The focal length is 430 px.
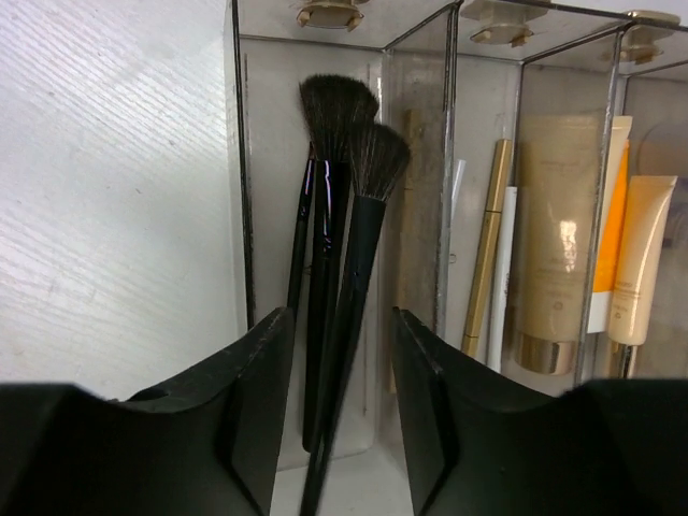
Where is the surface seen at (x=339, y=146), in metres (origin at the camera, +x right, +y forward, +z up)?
(0.000, 0.197, 0.051)

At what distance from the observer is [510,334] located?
0.252 meters

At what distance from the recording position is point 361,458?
0.246m

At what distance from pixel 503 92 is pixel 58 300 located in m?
0.242

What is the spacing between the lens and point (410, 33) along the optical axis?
18.0 centimetres

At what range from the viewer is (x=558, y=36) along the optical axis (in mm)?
190

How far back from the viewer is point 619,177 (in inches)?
9.63

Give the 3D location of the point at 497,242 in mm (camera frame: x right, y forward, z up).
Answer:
(90, 243, 8)

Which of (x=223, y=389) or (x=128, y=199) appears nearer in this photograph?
(x=223, y=389)

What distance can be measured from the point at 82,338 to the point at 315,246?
113 millimetres

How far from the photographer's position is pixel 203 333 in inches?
8.06

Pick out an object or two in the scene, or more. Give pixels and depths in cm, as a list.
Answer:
- tan tube (554, 247): 21.6 cm
- orange tube (611, 215): 24.2 cm

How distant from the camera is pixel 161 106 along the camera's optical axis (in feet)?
0.593

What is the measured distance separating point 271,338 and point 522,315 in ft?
0.589

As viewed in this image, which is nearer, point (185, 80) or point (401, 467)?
point (185, 80)

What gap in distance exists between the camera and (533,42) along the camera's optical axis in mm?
198

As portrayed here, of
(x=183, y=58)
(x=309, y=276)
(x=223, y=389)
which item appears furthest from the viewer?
(x=309, y=276)

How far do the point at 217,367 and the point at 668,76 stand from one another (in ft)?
0.913
